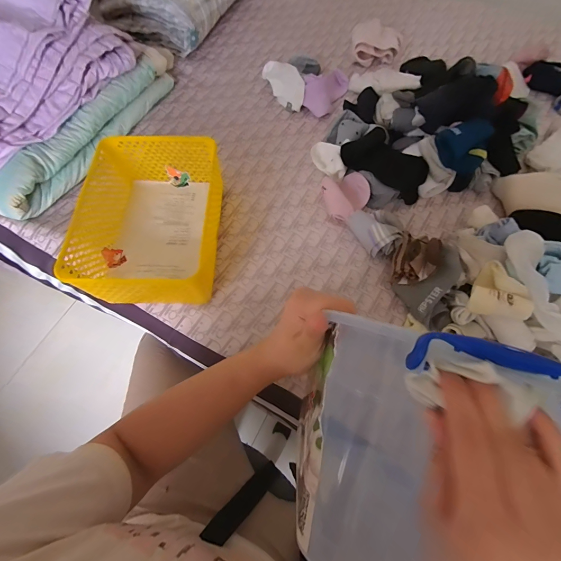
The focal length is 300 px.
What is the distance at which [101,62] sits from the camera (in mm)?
580

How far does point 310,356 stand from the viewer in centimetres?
26.5

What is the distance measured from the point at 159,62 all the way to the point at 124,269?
0.48m

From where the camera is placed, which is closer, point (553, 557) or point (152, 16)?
point (553, 557)

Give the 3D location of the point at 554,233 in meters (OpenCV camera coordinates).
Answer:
(0.449, -0.077, 0.488)

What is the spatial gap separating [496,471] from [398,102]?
2.059ft

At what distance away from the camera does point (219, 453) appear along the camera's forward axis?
48.8cm

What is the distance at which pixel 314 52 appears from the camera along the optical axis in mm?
747

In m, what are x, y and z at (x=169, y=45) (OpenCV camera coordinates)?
(-0.274, -0.580, 0.733)

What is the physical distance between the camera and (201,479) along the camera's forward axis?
1.485 ft

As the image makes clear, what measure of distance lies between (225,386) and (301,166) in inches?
18.83

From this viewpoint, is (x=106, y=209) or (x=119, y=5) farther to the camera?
(x=119, y=5)

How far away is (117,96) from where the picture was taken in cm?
62.1

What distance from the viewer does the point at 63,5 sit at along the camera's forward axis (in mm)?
552

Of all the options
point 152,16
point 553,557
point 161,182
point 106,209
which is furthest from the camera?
point 152,16

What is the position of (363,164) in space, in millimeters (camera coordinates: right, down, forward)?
(163, -228, 585)

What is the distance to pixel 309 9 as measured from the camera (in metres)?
0.79

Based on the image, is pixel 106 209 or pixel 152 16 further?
pixel 152 16

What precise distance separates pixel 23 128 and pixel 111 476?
0.64m

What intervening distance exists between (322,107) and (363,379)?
2.055ft

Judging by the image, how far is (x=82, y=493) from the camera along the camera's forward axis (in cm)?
26.1

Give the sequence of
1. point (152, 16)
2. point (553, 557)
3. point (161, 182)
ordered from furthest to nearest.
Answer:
point (152, 16), point (161, 182), point (553, 557)

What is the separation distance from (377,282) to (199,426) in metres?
0.37
